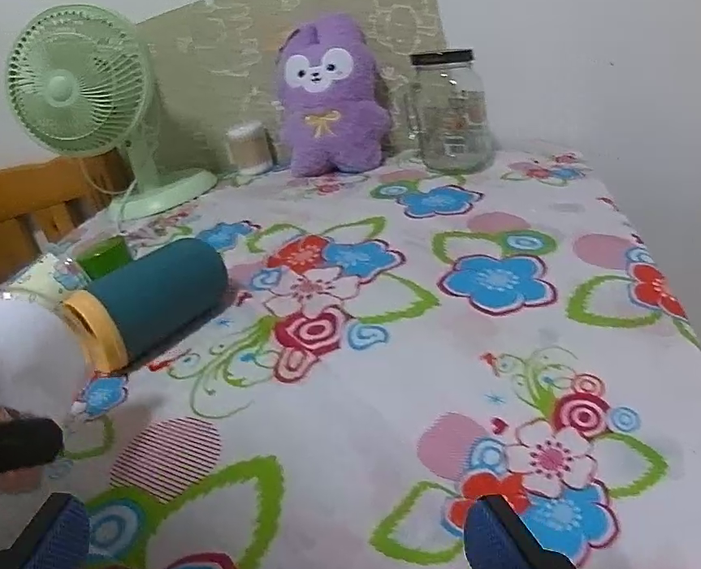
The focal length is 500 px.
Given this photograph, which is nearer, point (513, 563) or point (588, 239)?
point (513, 563)

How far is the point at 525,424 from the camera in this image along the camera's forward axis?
21.1 cm

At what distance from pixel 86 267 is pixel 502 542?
1.317 ft

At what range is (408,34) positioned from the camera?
62.7cm

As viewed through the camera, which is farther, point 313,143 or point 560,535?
point 313,143

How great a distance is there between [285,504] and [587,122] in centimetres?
65.1

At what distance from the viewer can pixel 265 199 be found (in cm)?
59.1

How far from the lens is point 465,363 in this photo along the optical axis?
0.842 ft

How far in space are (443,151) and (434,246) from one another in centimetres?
20.1

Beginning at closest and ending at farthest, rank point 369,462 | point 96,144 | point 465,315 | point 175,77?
point 369,462
point 465,315
point 96,144
point 175,77

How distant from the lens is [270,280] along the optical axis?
38.3 centimetres

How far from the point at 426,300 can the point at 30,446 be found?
0.239 meters

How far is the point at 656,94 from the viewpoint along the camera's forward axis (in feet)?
1.881

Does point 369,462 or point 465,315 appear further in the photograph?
point 465,315

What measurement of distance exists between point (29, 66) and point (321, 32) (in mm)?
388

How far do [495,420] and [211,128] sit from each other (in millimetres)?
679

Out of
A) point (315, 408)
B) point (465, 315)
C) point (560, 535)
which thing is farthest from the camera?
point (465, 315)

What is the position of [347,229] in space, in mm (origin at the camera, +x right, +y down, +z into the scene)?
(-2, -50, 455)

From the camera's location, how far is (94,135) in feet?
1.879

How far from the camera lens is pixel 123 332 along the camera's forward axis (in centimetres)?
28.0

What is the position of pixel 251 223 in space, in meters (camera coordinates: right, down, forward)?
(-0.102, -0.065, 0.516)

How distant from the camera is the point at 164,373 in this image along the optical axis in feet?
0.958

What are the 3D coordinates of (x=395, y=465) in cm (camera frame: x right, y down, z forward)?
(2.1, 7.6, 20.2)
